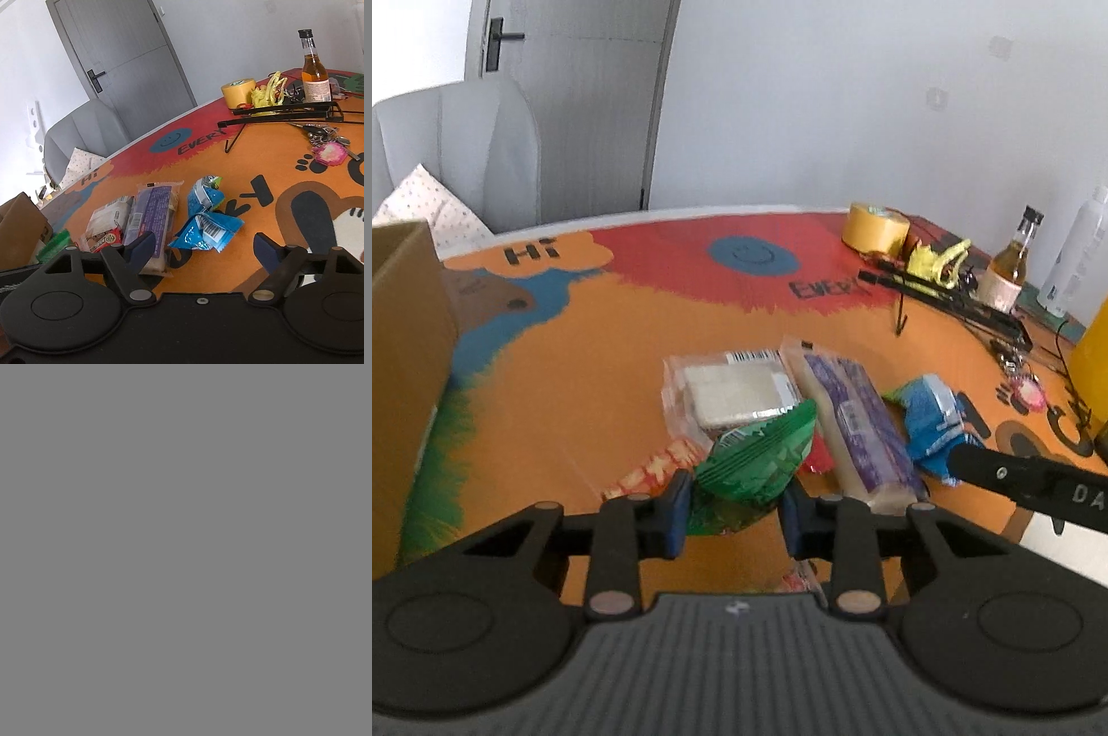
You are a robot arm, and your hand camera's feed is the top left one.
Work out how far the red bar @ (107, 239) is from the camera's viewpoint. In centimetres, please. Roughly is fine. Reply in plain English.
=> The distance from the camera to the red bar @ (107, 239) is 22 cm.
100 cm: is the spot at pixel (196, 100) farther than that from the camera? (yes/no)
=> yes
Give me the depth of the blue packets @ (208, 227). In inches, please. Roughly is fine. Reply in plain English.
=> Seen from the camera, the blue packets @ (208, 227) lies at a depth of 7 in.
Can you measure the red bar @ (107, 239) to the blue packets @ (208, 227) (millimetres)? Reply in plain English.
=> The segment joining the red bar @ (107, 239) and the blue packets @ (208, 227) has a length of 122 mm.
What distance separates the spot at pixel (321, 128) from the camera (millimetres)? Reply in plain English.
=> The depth of the spot at pixel (321, 128) is 232 mm.
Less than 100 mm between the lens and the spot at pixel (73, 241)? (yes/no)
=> no
